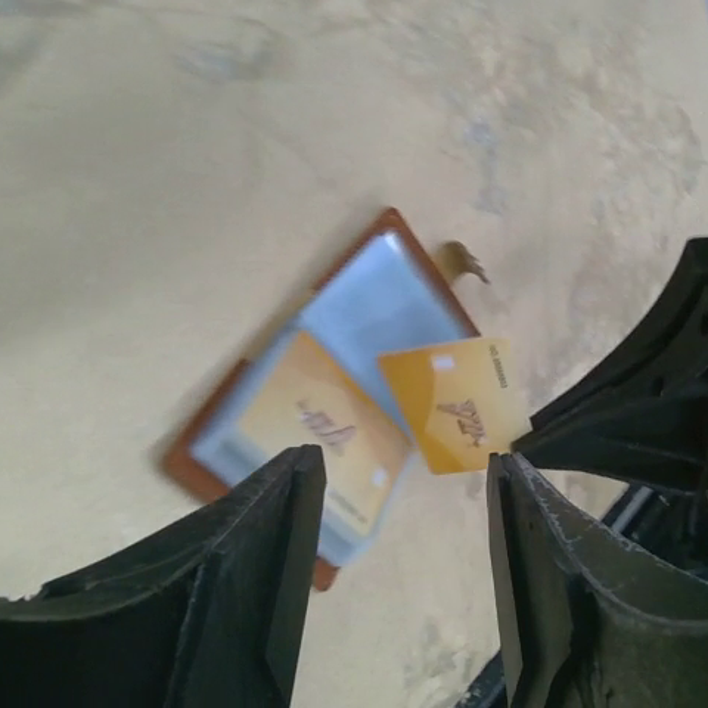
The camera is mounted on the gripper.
Which side of the gold VIP card seen at <311, 406> would I tap, left or right as seen in the image, to move it farther from the orange-yellow credit card seen at <452, 382>?

right

From the viewpoint of someone standing in front of the camera but facing away from the lens, on which side, left or right, does the orange-yellow credit card seen at <452, 382> sit relative to the gold VIP card seen at <311, 406>?

right

